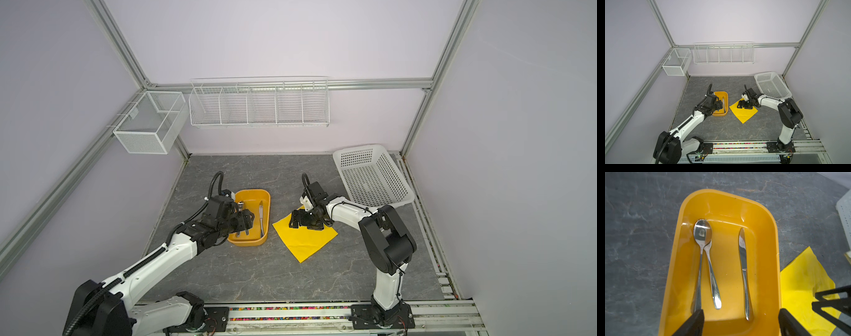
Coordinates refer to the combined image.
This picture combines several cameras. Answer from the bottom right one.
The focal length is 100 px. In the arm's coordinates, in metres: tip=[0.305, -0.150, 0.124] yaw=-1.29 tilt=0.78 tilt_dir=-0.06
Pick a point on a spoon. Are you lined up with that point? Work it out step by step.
Spoon: pixel (702, 233)
Where the gripper would land, going straight down: (720, 300)
Offset right in the image ≈ -0.043 m
Offset up in the image ≈ 0.118 m
Image right, in the arm's axes = (cos(yaw), sin(yaw)) = (cos(-1.29), sin(-1.29)) = (0.277, -0.961)
Image up, in the arm's axes = (-sin(yaw), cos(yaw)) = (0.961, 0.277)
Move = offset right · image right + offset up · image up = -0.043 · (0.277, -0.961) + 0.118 · (0.961, 0.277) = (0.101, 0.074) m
Goal = tip + move = (0.305, -0.150) + (0.101, 0.074) = (0.406, -0.076) m
Length of the move = √(0.101² + 0.074²) = 0.125 m
Lined up (within 0.02 m)? 0.125 ≥ 0.02, so no
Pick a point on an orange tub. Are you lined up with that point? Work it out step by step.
Orange tub: pixel (764, 264)
Where the gripper would land, going straight down: (720, 300)
Offset right in the image ≈ 0.083 m
Offset up in the image ≈ 0.068 m
Image right, in the arm's axes = (cos(yaw), sin(yaw)) = (cos(-1.29), sin(-1.29)) = (0.277, -0.961)
Image up, in the arm's axes = (-sin(yaw), cos(yaw)) = (0.961, 0.277)
Move = offset right · image right + offset up · image up = 0.083 · (0.277, -0.961) + 0.068 · (0.961, 0.277) = (0.088, -0.061) m
Goal = tip + move = (0.305, -0.150) + (0.088, -0.061) = (0.393, -0.211) m
Length of the move = √(0.088² + (-0.061)²) = 0.107 m
Lined up (within 0.02 m)? 0.107 ≥ 0.02, so no
